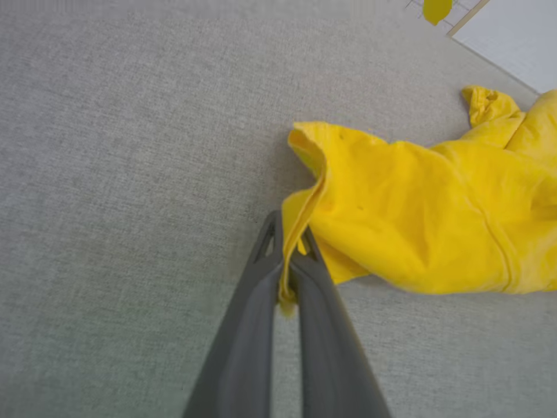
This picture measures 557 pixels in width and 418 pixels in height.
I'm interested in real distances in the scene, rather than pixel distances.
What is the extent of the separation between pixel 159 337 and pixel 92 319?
27 millimetres

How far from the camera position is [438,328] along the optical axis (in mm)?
168

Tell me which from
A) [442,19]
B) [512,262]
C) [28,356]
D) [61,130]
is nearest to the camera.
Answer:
[28,356]

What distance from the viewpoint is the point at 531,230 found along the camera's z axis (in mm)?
183

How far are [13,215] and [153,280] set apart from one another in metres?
0.063

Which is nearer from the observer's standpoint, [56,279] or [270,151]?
[56,279]

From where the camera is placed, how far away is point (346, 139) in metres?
0.158

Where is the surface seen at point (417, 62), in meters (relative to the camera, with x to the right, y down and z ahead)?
(0.126, -0.133, 0.250)

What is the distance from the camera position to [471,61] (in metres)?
0.299

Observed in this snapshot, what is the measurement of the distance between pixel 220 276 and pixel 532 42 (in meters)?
1.318

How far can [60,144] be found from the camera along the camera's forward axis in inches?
4.89

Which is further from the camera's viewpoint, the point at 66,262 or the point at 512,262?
the point at 512,262

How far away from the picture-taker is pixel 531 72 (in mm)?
1003

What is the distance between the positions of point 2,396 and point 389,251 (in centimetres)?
16.4

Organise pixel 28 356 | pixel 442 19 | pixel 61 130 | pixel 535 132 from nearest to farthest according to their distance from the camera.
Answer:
pixel 28 356, pixel 61 130, pixel 535 132, pixel 442 19

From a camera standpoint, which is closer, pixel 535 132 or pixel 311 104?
pixel 311 104

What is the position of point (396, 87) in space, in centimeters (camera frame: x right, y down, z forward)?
(9.4, -9.7, 22.1)

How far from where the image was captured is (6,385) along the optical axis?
9.8 cm

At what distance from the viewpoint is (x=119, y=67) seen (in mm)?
144

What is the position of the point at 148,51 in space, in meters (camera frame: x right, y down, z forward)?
(-0.073, -0.089, 0.153)

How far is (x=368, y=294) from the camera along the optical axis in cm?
15.6

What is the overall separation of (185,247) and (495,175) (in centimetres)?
19.9

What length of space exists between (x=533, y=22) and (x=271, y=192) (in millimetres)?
1219
